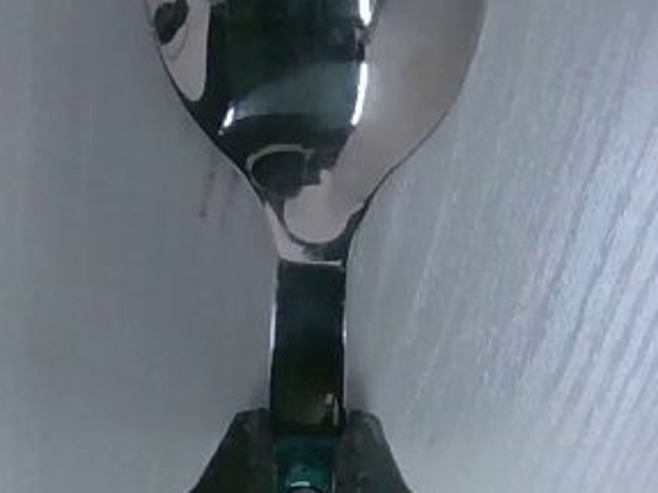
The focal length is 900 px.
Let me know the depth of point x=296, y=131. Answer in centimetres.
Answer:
approximately 11.7 cm
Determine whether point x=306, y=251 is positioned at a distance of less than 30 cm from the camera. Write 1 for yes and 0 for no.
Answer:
1
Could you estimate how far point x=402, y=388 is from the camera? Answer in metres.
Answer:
approximately 0.145 m
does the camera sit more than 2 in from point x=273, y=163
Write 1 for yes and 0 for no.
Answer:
1
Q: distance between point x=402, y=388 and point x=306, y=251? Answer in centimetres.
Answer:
approximately 3.1 cm
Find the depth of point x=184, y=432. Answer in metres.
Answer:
approximately 0.148 m
